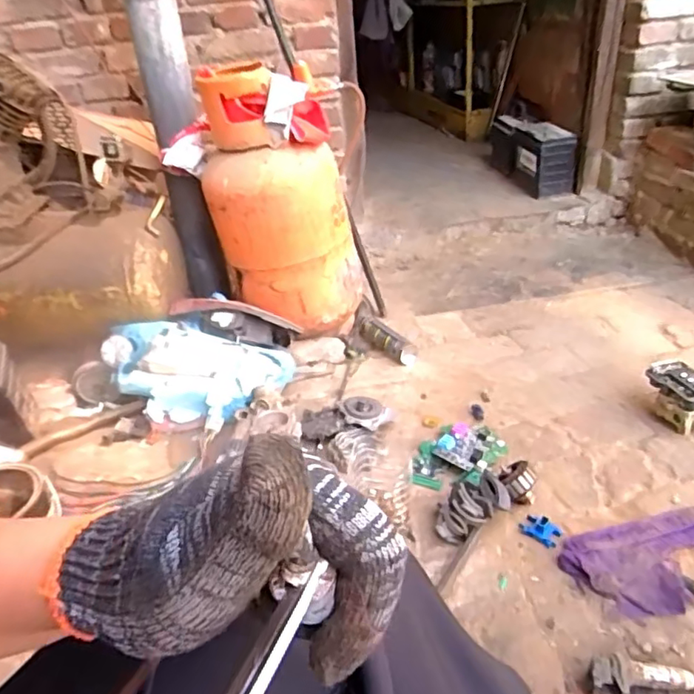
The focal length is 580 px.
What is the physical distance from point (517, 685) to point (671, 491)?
59.7 cm

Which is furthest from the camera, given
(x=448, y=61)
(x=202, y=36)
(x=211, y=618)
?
(x=448, y=61)

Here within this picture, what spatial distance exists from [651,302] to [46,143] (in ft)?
4.898

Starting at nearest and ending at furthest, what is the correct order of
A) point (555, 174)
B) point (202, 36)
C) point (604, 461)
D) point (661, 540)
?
point (661, 540) → point (604, 461) → point (202, 36) → point (555, 174)

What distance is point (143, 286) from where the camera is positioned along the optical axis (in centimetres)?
124.6

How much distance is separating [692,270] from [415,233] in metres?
0.781

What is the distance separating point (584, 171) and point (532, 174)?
16.3 centimetres

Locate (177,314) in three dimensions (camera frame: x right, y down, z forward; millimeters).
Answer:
(-376, -72, 1308)

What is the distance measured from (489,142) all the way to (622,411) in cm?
170.6

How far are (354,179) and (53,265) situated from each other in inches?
36.48

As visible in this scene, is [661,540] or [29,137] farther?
[29,137]

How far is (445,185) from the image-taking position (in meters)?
2.150

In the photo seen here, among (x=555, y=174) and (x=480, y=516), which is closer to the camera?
(x=480, y=516)

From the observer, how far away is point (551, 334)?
1403 mm

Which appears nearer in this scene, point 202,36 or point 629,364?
point 629,364

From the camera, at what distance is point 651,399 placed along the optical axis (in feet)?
3.679

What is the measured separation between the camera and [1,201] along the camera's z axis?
121.3 cm

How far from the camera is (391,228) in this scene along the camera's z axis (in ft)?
6.093

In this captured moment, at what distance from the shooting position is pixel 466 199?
6.376 ft

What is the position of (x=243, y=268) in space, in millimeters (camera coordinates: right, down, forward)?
(-242, -182, 1370)

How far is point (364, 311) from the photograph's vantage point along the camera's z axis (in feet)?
5.060

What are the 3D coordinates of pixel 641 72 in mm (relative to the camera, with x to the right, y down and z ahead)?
(802, -747, 1572)

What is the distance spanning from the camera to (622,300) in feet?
4.901
